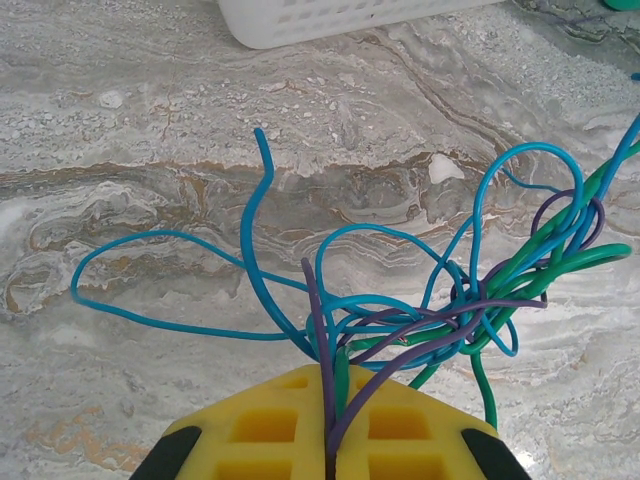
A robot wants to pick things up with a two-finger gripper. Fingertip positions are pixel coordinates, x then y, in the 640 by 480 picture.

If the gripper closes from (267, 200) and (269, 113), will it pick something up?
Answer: No

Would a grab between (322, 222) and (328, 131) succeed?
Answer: No

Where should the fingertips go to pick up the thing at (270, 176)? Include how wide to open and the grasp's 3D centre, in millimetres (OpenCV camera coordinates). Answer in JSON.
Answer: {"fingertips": [[211, 200], [291, 221]], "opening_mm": 36, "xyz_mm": [-32, -13, 175]}

